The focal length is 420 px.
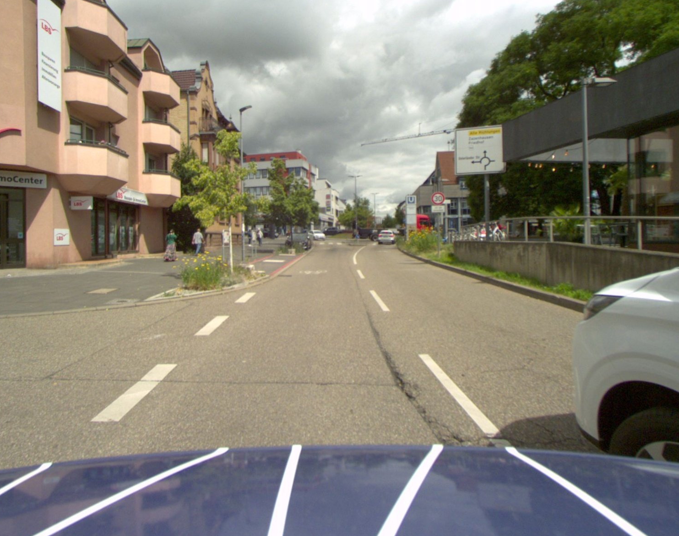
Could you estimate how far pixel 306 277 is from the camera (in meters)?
15.2

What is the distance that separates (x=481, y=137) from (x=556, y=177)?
12111mm

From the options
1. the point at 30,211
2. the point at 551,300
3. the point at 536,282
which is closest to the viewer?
the point at 551,300

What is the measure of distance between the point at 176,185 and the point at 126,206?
3.25 metres

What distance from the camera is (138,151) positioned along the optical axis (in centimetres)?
2088

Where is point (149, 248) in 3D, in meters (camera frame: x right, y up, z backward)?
(-11.03, 1.12, -22.97)

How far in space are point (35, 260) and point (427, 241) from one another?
17485 millimetres

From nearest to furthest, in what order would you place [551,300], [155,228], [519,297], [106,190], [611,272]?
[611,272] → [551,300] → [519,297] → [106,190] → [155,228]

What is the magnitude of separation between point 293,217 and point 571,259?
2343cm

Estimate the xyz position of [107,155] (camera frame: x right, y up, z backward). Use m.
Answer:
(-9.06, 4.38, -15.08)

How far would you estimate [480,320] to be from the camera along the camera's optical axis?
762 cm

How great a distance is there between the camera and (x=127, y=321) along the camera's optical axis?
7.94 m

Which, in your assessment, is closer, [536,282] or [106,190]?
[536,282]

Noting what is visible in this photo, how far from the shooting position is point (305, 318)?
813 centimetres

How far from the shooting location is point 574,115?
12257mm

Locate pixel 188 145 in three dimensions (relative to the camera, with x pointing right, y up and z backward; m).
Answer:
(-10.54, 8.49, -27.31)

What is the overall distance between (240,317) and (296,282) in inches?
208

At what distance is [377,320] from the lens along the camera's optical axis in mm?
7973

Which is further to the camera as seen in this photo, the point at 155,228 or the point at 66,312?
the point at 155,228

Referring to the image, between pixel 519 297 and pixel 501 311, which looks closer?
pixel 501 311

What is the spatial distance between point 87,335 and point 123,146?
51.3 feet

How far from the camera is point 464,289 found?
11.3 meters

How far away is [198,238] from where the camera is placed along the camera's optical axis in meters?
24.7
